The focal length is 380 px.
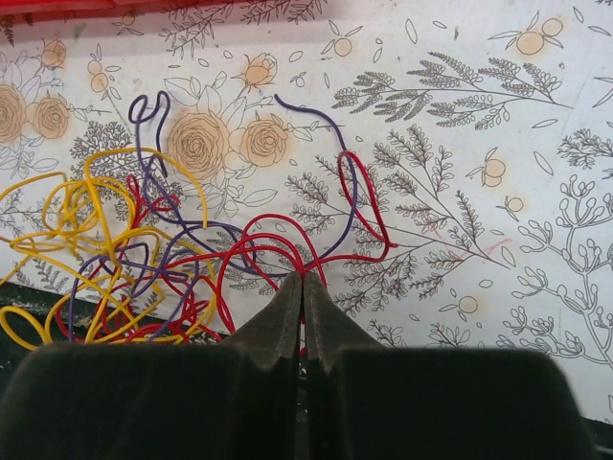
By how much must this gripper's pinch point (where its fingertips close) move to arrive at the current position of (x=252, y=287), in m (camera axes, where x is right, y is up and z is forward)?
(-0.030, -0.012, 0.069)

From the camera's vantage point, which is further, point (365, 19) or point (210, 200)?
point (210, 200)

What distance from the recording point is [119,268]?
0.761 ft

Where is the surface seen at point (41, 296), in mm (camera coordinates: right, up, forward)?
(-185, -44, 260)

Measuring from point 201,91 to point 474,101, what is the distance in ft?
0.48

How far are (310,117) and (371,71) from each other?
0.127 ft

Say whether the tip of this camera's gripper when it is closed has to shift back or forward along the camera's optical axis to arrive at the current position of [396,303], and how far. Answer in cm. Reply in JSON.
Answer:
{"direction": "forward", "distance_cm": 5.1}

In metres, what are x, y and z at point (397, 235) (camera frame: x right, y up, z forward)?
(0.047, -0.001, 0.197)

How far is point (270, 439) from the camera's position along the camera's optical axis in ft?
0.18

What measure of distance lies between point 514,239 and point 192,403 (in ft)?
0.62

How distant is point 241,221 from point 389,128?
9.5cm

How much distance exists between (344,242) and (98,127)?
0.556 feet

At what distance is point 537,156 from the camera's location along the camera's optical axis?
179 mm

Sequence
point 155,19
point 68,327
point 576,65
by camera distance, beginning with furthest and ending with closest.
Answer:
point 68,327 > point 155,19 > point 576,65

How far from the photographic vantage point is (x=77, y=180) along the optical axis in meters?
0.24

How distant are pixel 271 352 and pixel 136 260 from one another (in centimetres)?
18.9

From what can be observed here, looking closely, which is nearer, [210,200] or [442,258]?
[442,258]

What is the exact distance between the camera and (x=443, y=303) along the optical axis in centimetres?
19.4

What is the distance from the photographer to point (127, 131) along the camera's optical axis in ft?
0.75

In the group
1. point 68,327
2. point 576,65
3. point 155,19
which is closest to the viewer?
point 576,65

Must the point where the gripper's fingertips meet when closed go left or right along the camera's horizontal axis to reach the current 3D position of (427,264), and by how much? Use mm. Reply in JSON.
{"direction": "right", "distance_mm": 64}

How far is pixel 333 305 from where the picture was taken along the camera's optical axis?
10.7 centimetres

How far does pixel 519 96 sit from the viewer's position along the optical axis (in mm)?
179

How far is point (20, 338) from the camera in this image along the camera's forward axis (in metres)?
0.26

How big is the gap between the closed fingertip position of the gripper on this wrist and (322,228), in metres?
0.06

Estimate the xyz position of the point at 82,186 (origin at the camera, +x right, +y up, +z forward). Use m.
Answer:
(-0.143, 0.030, 0.238)

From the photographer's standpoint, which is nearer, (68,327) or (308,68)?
(308,68)
